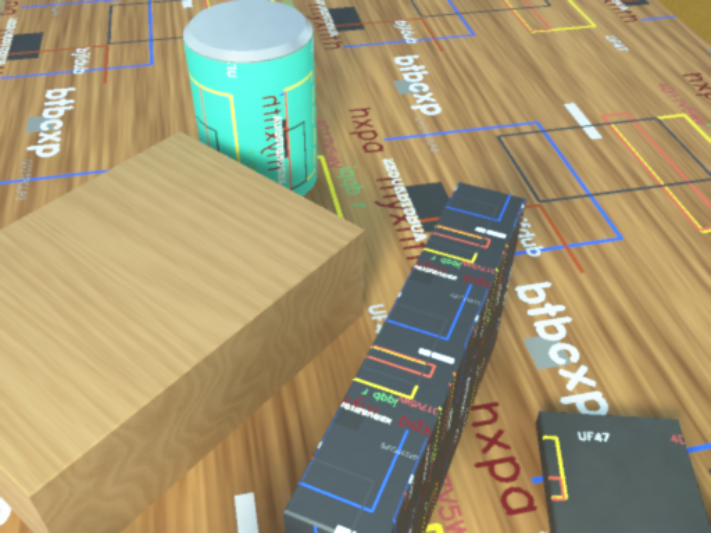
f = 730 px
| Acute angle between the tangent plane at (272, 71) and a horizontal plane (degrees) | 90 |
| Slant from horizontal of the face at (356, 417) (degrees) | 0 |
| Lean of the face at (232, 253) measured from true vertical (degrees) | 90 |
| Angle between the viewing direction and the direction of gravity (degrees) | 47 |
